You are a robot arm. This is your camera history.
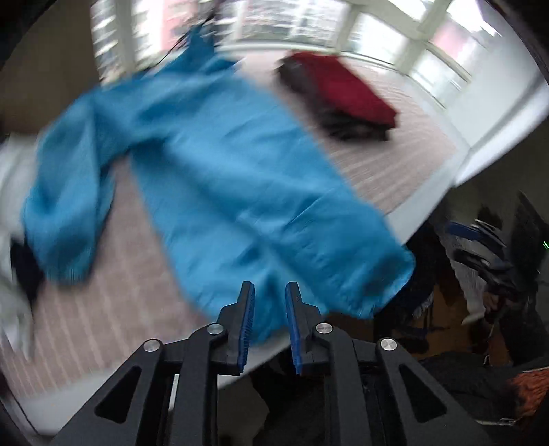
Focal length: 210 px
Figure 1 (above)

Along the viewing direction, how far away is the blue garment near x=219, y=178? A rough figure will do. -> about 25 centimeters
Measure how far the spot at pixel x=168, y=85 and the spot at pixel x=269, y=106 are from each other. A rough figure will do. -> about 21 centimeters
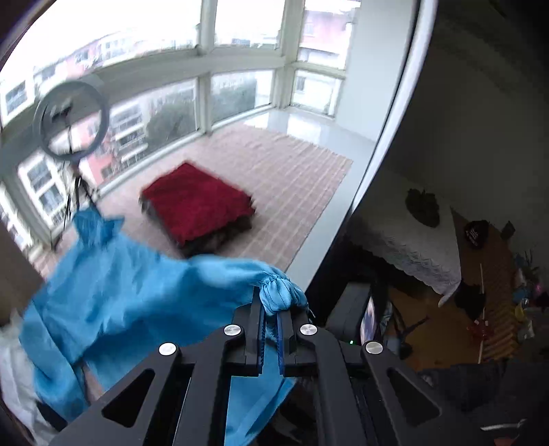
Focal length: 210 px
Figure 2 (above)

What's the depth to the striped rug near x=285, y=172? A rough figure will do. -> about 74 centimeters
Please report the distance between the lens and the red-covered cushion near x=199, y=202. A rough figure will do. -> about 49 centimeters
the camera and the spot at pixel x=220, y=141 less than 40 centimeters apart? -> no
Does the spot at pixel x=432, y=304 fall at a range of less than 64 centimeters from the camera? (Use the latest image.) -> no
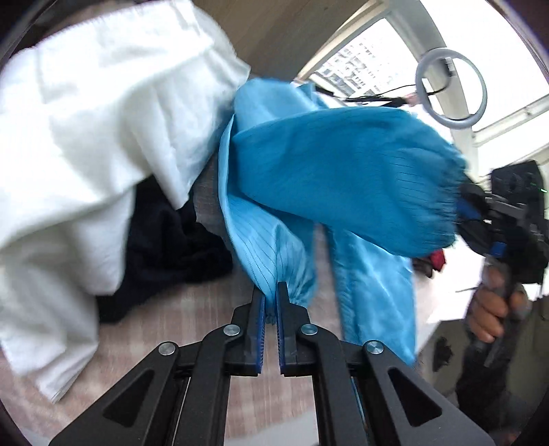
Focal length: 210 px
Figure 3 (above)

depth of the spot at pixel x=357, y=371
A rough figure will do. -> about 7 centimeters
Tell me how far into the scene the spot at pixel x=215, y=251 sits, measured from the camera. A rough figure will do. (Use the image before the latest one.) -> about 49 centimeters
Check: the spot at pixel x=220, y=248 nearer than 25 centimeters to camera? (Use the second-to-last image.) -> no
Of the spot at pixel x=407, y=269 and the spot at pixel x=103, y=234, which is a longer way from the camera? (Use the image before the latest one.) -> the spot at pixel x=407, y=269
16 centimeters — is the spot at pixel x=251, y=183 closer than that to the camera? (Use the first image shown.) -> no
